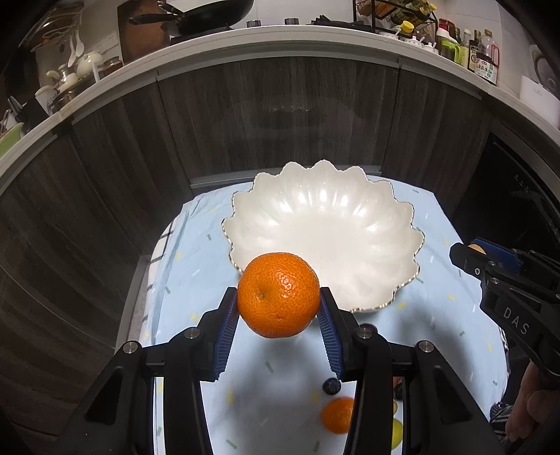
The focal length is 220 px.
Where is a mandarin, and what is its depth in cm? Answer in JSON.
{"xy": [278, 295], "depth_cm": 9.7}
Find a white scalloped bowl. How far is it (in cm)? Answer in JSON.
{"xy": [326, 224], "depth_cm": 36.0}
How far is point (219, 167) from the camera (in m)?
0.563
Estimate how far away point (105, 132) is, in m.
0.414
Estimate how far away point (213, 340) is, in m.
0.070
